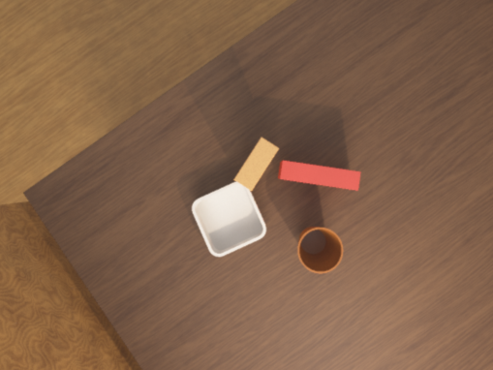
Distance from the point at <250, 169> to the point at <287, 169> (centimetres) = 11.2 centimetres
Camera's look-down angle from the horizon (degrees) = 88 deg
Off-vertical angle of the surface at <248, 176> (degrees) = 90 deg
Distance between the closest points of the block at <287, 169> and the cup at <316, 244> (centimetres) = 7.9 centimetres
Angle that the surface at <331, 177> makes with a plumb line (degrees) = 90 deg
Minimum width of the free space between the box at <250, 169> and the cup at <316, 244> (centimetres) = 12.8 centimetres
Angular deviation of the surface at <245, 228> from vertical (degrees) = 90 deg
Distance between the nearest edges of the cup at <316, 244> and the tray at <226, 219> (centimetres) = 6.9 centimetres
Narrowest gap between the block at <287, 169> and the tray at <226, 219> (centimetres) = 6.5 centimetres
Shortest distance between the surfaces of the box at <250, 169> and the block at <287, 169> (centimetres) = 1.9 centimetres
